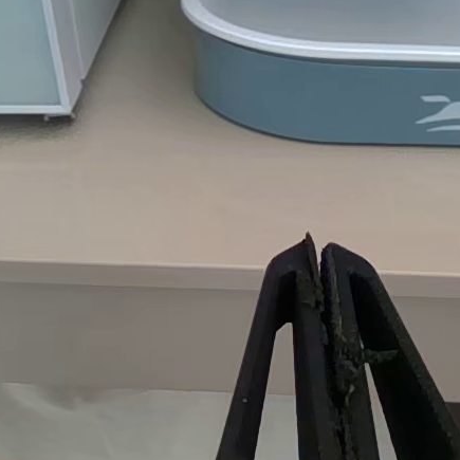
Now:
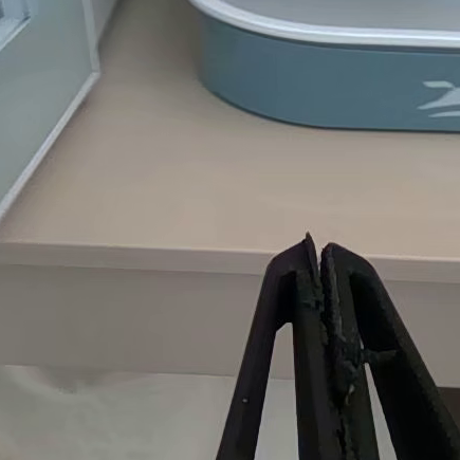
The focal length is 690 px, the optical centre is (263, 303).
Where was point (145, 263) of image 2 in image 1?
[142, 281]
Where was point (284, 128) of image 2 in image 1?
[281, 143]
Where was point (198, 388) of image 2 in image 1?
[197, 404]
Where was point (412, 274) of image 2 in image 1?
[412, 289]
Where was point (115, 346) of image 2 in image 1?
[113, 363]
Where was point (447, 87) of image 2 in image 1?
[444, 101]
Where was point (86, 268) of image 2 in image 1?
[83, 285]
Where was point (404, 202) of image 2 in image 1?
[402, 217]
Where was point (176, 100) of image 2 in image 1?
[172, 116]
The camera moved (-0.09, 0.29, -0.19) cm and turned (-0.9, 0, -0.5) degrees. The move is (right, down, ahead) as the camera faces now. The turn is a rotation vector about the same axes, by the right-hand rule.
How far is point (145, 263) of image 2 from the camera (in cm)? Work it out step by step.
Match in image 1: (142, 281)
Lens distortion: small
Corrected for the turn = (142, 281) rotated by (0.9, 0, 0.5) degrees = (142, 269)
Parallax in y = 269 - 263 = 6 px, too small to triangulate
Depth ≈ 34.1 cm
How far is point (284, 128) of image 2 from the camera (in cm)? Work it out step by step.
Match in image 1: (281, 143)
Lens distortion: small
Corrected for the turn = (281, 143) rotated by (0.9, 0, 0.5) degrees = (283, 132)
Parallax in y = 132 - 128 = 4 px, too small to triangulate
Depth ≈ 42.0 cm
